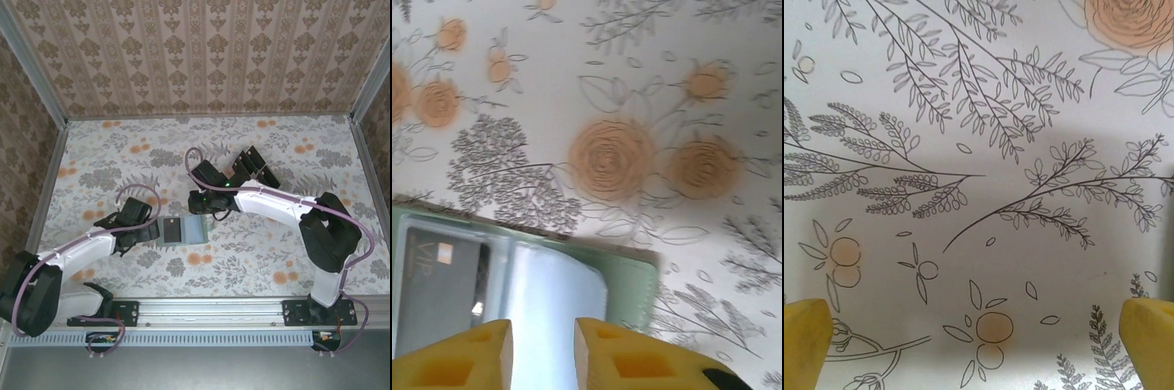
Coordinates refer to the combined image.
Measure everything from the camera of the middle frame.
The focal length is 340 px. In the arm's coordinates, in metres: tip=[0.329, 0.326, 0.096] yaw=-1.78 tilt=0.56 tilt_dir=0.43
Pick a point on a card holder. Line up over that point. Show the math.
Card holder: at (636, 285)
Spot straight below the gripper: (597, 277)
Offset right in the image ≈ 0.019 m
Offset up in the image ≈ -0.003 m
Image right, in the arm's axes = (cos(yaw), sin(yaw)) = (cos(-1.78), sin(-1.78)) = (-0.208, -0.978)
Image up, in the arm's axes = (-sin(yaw), cos(yaw)) = (0.978, -0.208)
Move = offset right × image right + offset up × image up = 0.019 × (-0.208, -0.978) + (-0.003) × (0.978, -0.208) = (-0.007, -0.018) m
New position = tip + move = (0.329, 0.326) + (-0.007, -0.018) = (0.322, 0.308) m
Distance to move = √((-0.007)² + (-0.018)²) = 0.019 m
Lined up to begin with (within 0.02 m)? 0.019 < 0.02, so yes
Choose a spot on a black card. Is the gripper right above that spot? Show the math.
Black card: at (438, 275)
Spot straight below the gripper: (597, 277)
Offset right in the image ≈ -0.088 m
Offset up in the image ≈ -0.001 m
Image right, in the arm's axes = (cos(yaw), sin(yaw)) = (cos(-1.78), sin(-1.78)) = (-0.208, -0.978)
Image up, in the arm's axes = (-sin(yaw), cos(yaw)) = (0.978, -0.208)
Move = offset right × image right + offset up × image up = -0.088 × (-0.208, -0.978) + (-0.001) × (0.978, -0.208) = (0.017, 0.086) m
New position = tip + move = (0.329, 0.326) + (0.017, 0.086) = (0.346, 0.412) m
Distance to move = √(0.017² + 0.086²) = 0.088 m
Lined up (within 0.02 m)? 0.088 ≥ 0.02, so no
